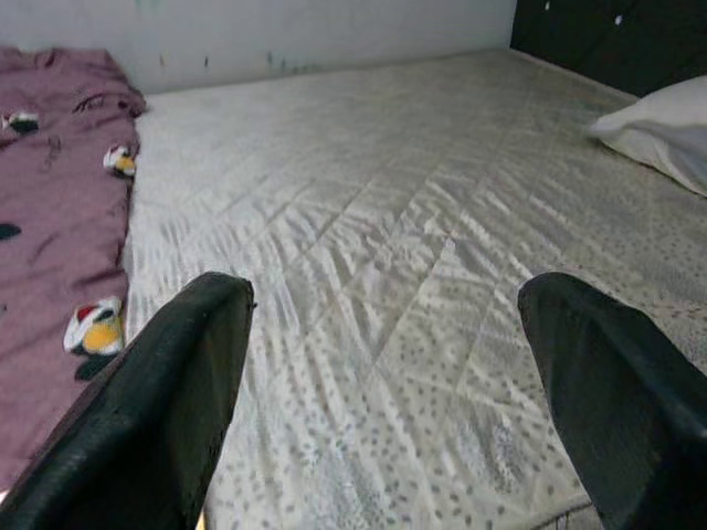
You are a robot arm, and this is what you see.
Guess how far the point at [484, 193] is from the lens. Answer in centimetres. Roughly is fine. Leave out the unit.
82
How far is the point at [531, 424] from where the picture was taken in centimetres? Roughly is fine. Leave out the unit.
46
Quick one: depth of the point at [517, 222] in centimetres? Roughly is fine. Leave out the unit.
74
In terms of depth, which comes first from the camera: the point at [356, 417] or the point at [520, 160]?
point at [356, 417]
Camera-to-point at [439, 138] range in centimetres? Roughly is fine. Leave out the unit.
101
Can you tell how far the point at [21, 93] is from the camera in centimetres? Roughly is fine. Leave out the unit.
103
